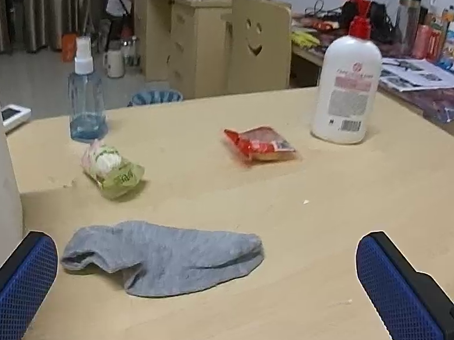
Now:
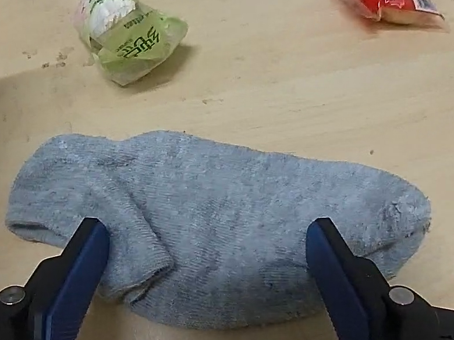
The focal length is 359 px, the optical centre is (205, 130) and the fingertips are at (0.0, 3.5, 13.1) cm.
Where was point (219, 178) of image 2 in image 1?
[162, 238]
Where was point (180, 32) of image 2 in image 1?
[141, 173]
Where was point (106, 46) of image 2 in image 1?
[108, 179]
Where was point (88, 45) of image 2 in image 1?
[93, 177]
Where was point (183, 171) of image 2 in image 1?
[145, 235]
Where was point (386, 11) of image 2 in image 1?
[255, 155]
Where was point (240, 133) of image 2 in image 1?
[171, 221]
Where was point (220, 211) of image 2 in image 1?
[163, 250]
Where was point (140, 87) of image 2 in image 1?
[121, 200]
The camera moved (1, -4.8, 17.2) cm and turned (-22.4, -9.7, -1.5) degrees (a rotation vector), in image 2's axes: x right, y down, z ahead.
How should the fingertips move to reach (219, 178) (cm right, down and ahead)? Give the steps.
Match in image 1: (162, 238)
Lens distortion: too large to triangulate
Depth by eye ~ 13.6 cm
Right of the camera = (x - centre x) * depth / focal length = (219 - 205) * 13.6 / 359 = 0.5 cm
Down from the camera = (y - centre y) * depth / focal length = (178 - 130) * 13.6 / 359 = 1.8 cm
From the fingertips = (right, down, depth) - fingertips = (0.5, 1.8, 13.6) - (0.0, 3.5, 13.1) = (0.5, -1.7, 0.5) cm
Between the fingers? maybe
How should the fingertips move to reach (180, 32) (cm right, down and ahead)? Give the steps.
Match in image 1: (141, 173)
Lens distortion: small
Without the rotation = (141, 173) rotated by (22.4, 9.7, 1.5) degrees = (203, 29)
Parallax in x = 203 - 180 = 23 px
Pixels from centre = 203 - 205 = -2 px
Depth = (focal length * move right - pixels from centre * move ahead) / parallax = (359 * 1 - (-2) * 17.2) / 23 = (359 - (-34.4)) / 23 = 393.4 / 23 = 17.1 cm
Right of the camera ~ -1.3 cm
Down from the camera ~ -4.8 cm
From the fingertips = (right, down, depth) - fingertips = (-1.3, -4.8, 17.1) - (0.0, 3.5, 13.1) = (-1.3, -8.3, 4.0) cm
Between the fingers? no
